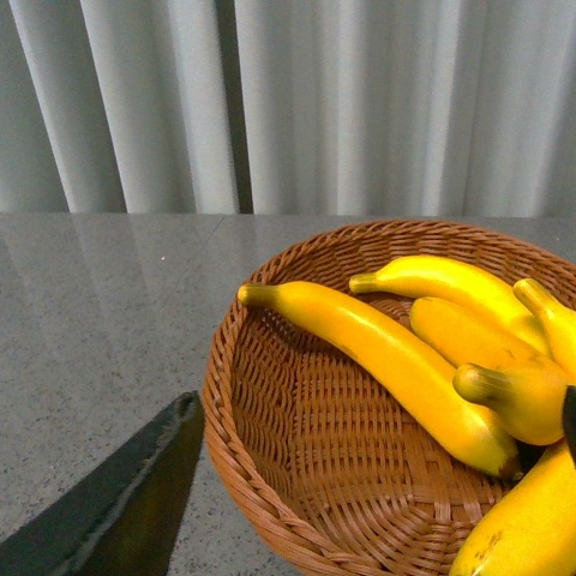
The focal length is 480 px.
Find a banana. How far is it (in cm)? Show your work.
Pixel: (405, 365)
Opposite edges: (282, 284), (517, 456)
Apparent size = √((517 − 282)² + (456 − 284)²) = 291 px
True size ≈ 17.6 cm
Depth = focal length × true size ÷ apparent size = 480 × 17.6 ÷ 291 = 29.0 cm
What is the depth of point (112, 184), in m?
0.661
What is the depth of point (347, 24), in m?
0.528
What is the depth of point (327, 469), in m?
0.263
